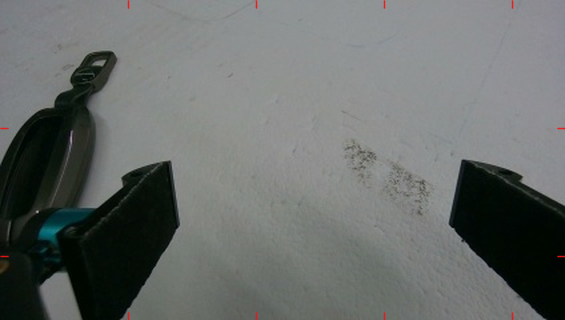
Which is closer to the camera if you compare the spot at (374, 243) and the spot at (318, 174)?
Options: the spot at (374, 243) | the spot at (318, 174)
the spot at (374, 243)
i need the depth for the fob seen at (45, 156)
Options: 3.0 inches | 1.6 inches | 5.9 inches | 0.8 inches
5.9 inches
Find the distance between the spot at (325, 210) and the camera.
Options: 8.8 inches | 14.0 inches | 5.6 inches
5.6 inches
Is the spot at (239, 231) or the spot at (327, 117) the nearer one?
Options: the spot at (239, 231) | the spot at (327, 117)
the spot at (239, 231)
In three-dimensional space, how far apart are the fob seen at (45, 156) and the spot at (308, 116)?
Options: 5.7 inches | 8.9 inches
5.7 inches
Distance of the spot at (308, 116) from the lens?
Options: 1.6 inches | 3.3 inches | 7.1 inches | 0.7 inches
7.1 inches
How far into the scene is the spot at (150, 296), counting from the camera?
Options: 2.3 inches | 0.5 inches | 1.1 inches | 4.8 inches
4.8 inches
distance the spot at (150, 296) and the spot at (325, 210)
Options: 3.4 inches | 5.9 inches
3.4 inches
